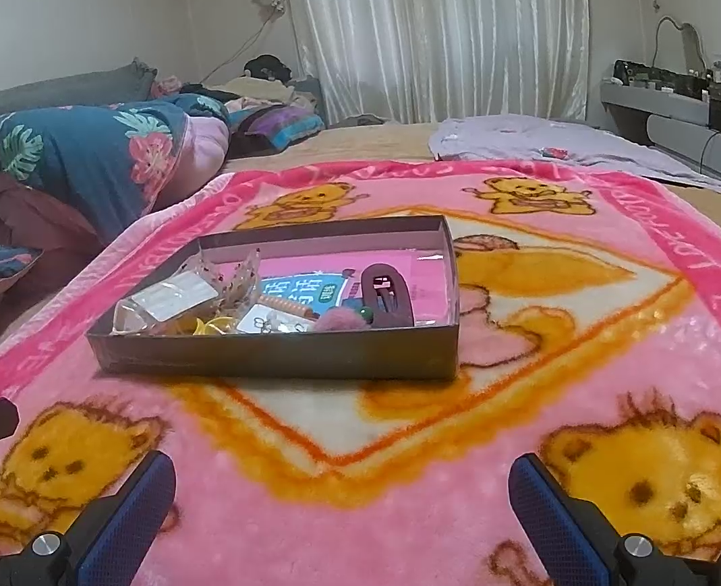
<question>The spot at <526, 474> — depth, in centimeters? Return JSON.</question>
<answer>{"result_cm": 9.6}</answer>
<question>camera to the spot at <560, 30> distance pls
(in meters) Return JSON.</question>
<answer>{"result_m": 2.181}</answer>
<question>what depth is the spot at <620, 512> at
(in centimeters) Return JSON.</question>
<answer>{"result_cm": 15.1}</answer>
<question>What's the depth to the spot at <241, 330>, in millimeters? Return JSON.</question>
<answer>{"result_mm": 292}</answer>
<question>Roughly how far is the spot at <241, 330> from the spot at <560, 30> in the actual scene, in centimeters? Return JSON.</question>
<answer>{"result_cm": 303.4}</answer>
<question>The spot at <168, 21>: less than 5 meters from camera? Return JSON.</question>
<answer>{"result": true}</answer>
